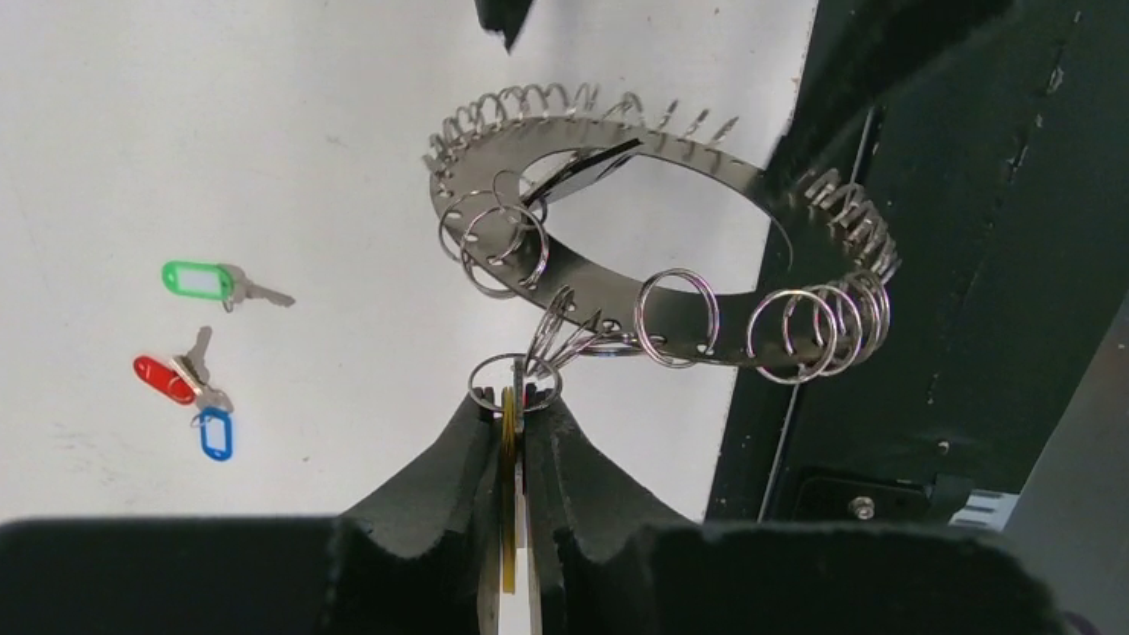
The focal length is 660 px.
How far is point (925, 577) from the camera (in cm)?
3.2
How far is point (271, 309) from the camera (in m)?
0.406
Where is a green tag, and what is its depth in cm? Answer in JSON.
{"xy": [194, 279], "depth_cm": 40.5}
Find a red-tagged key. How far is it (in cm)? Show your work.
Pixel: (154, 373)
Edge pixels: (136, 360), (192, 399)
Span in pixels = sqrt((192 - 136)^2 + (399 - 360)^2) = 68 px
Actual span: about 4.7 cm
Distance = focal length * actual span / span in pixels = 660 * 4.7 / 68 = 45.6 cm
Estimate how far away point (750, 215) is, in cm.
32.5
